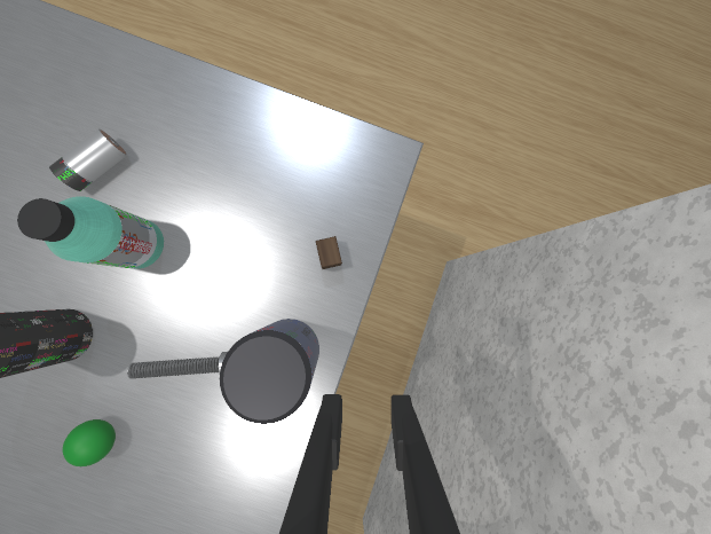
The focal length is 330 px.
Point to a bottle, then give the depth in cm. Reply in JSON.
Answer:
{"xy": [92, 232], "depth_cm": 26.7}

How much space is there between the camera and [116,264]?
314 millimetres

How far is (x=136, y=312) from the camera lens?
356 mm

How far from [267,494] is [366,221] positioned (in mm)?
304

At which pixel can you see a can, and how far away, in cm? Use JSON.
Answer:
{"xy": [270, 371], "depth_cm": 24.2}

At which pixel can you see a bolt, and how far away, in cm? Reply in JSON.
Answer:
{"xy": [175, 367], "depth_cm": 33.7}

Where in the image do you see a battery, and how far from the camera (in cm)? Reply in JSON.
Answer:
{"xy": [88, 161], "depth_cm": 33.6}

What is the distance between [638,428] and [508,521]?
0.691 ft

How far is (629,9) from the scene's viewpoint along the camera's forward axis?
3.791 feet

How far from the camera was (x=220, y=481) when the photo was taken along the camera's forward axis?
34.9cm

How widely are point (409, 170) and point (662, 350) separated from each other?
29.4 centimetres

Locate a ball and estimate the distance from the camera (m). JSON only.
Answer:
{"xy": [88, 442], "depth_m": 0.310}

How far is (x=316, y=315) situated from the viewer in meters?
0.367

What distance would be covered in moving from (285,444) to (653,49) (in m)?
1.660

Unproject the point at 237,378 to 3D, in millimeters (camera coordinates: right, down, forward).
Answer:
(-84, 78, 240)

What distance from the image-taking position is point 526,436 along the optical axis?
43.3 centimetres

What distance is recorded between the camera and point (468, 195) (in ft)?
3.503

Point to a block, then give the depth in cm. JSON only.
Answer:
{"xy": [329, 252], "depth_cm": 34.3}

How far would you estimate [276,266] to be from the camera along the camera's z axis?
0.368 m

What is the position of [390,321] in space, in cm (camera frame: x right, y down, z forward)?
(10.5, 16.1, 102.2)
